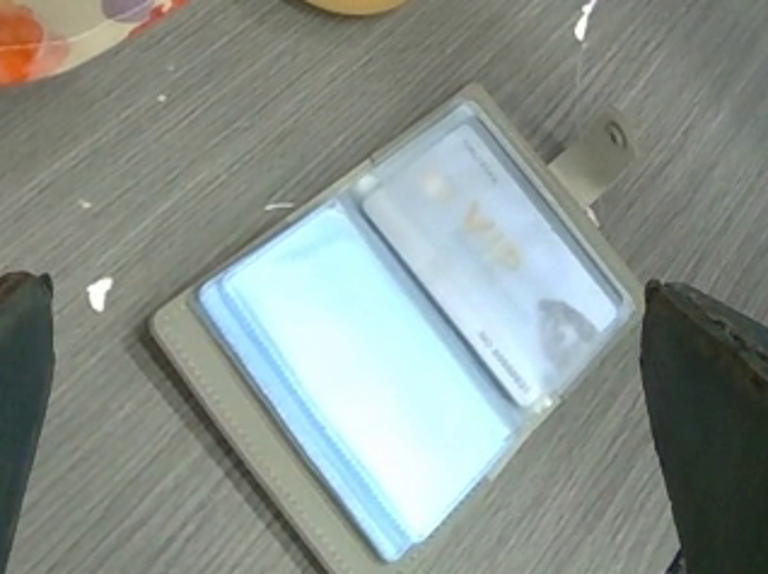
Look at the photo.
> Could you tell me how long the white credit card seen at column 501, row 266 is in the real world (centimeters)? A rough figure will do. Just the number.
9
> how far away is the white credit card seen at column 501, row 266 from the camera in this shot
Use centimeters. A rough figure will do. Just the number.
35
